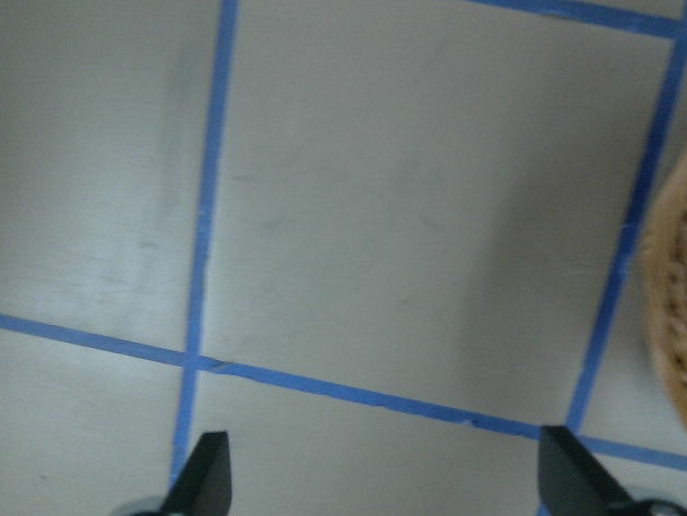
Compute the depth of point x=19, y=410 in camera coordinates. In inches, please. 13.2in
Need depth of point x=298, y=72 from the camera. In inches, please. 10.8in
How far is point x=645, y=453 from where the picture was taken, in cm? 30.9cm
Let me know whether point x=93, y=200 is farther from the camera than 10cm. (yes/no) Yes
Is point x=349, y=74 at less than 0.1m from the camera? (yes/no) No
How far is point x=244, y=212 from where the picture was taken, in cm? 29.4cm
